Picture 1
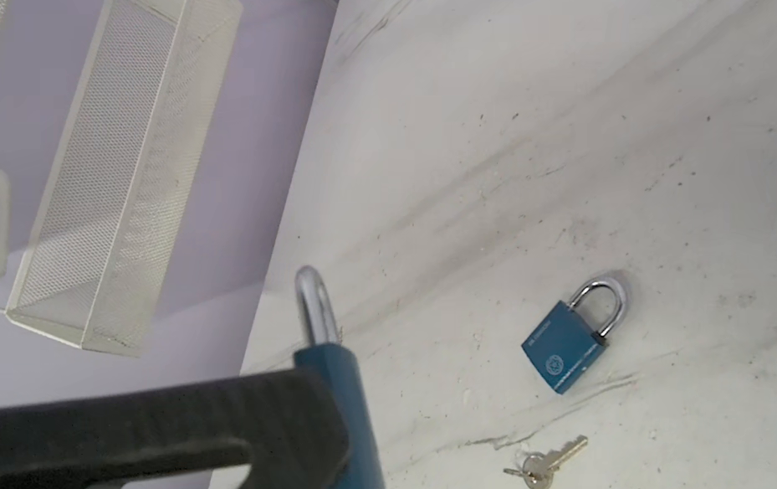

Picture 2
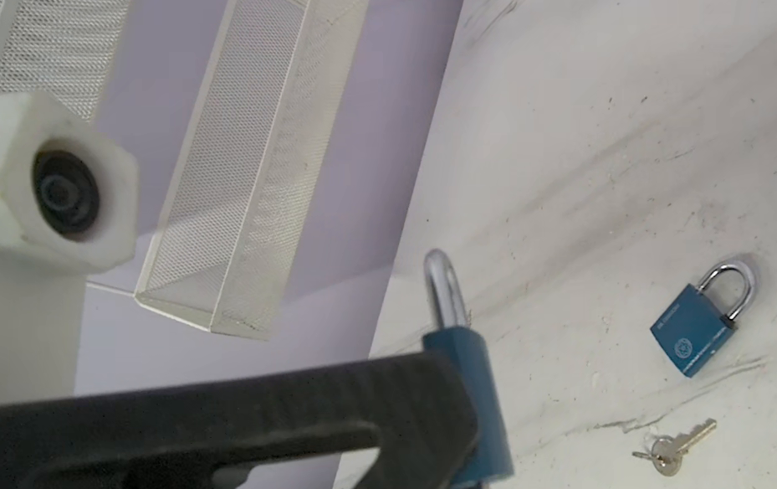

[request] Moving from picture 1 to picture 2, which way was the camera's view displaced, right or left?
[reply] Left.
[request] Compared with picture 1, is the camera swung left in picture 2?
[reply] Yes.
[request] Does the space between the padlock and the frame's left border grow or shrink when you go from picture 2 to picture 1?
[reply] Shrink.
